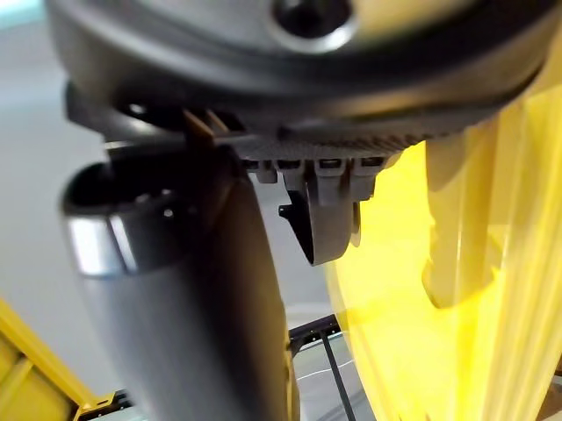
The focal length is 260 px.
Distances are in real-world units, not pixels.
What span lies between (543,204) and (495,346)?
0.219 feet

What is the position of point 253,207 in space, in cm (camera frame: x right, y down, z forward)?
(-0.8, -0.2, 6.5)

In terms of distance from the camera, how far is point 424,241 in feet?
0.440

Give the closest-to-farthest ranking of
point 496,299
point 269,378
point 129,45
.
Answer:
point 129,45 → point 269,378 → point 496,299

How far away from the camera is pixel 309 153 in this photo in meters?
0.078

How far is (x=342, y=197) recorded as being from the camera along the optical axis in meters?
0.152

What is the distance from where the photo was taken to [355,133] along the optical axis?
0.061 m

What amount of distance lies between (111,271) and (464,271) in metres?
0.125

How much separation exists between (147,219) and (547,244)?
0.372ft

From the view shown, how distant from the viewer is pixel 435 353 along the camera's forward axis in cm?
15.8

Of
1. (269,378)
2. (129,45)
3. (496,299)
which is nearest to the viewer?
(129,45)

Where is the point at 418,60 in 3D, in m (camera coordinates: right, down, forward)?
(0.023, -0.027, 0.046)

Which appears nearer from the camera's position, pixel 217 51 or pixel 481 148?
pixel 217 51

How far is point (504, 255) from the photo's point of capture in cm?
9.1

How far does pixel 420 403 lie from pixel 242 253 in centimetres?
23.5

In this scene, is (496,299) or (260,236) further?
(496,299)

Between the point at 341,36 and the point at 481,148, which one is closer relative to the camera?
the point at 341,36

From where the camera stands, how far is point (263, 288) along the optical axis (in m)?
0.066

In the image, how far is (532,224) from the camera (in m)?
0.082

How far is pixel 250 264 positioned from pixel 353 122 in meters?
0.038

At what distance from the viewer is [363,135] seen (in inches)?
2.43

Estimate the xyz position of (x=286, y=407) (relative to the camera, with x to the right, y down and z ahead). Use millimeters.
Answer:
(0, 54, 75)
